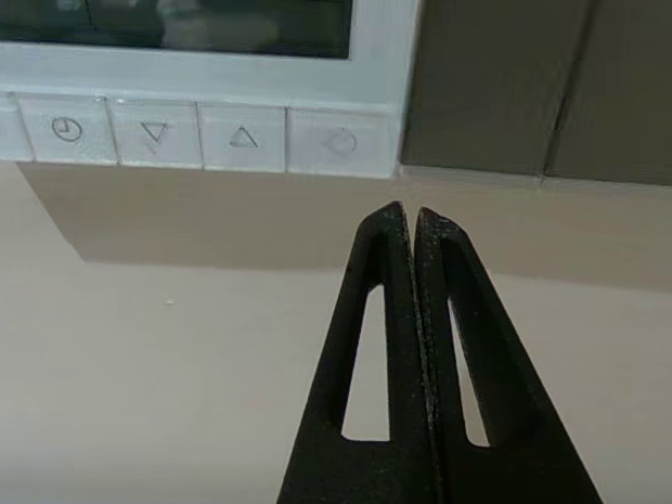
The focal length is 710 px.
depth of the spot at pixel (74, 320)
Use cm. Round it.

I'd estimate 19 centimetres.

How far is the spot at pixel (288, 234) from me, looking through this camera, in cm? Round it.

I'd say 17 centimetres.

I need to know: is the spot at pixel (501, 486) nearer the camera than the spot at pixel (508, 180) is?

Yep

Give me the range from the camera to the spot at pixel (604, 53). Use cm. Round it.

The spot at pixel (604, 53) sits about 12 centimetres away.

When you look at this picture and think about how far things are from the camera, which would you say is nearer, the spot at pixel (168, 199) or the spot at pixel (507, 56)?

The spot at pixel (507, 56) is nearer.

